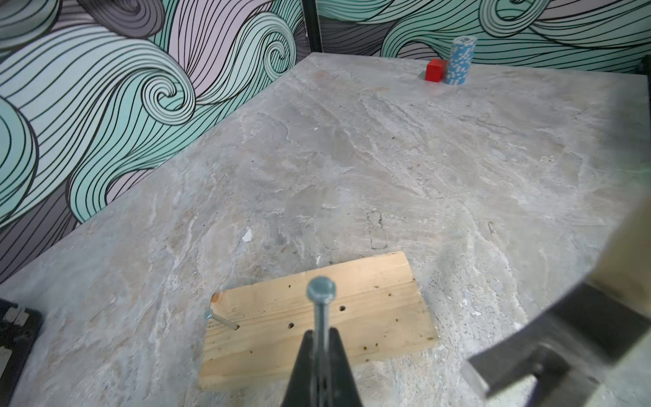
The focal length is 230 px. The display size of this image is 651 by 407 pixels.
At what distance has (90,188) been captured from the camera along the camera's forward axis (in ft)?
1.466

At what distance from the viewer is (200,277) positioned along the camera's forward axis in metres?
0.301

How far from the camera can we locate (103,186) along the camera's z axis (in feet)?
1.512

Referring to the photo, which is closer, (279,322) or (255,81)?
(279,322)

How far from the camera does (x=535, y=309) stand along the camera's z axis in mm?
212

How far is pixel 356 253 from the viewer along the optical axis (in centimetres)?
28.0

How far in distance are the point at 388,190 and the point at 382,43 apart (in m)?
0.514

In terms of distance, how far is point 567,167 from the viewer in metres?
0.298

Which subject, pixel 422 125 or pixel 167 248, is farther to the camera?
pixel 422 125

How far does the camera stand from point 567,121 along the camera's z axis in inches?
13.61

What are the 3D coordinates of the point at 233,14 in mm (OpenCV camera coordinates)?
(-211, -435, 547)

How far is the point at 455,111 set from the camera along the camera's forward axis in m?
0.412

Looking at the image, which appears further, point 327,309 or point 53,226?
point 53,226

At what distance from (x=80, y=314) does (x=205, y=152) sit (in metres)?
0.313

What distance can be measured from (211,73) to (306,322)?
23.06 inches

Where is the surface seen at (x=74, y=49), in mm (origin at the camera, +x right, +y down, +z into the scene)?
(-410, -246, 377)

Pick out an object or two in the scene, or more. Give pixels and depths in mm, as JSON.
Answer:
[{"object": "nail", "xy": [320, 307], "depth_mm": 75}, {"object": "wooden board", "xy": [370, 317], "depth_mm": 198}]

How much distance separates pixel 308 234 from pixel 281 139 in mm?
229
